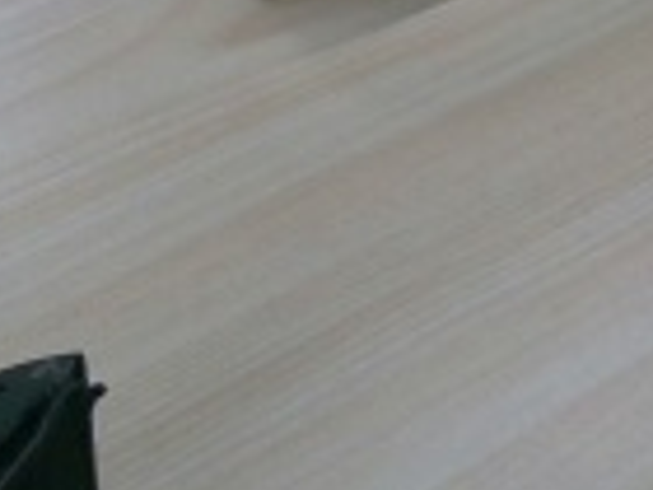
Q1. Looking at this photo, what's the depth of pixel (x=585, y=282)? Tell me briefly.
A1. About 210 mm.

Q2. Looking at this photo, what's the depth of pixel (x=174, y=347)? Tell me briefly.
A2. That's 211 mm.

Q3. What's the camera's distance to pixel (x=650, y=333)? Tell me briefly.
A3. It's about 200 mm away.

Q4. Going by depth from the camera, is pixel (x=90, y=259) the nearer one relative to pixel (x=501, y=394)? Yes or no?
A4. No

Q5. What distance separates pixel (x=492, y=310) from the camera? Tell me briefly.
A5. Depth: 208 mm.

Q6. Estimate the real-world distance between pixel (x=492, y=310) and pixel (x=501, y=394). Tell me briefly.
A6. That's roughly 20 mm.

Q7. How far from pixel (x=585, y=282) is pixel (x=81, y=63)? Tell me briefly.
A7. That's roughly 144 mm.

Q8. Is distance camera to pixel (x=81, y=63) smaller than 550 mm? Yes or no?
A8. Yes

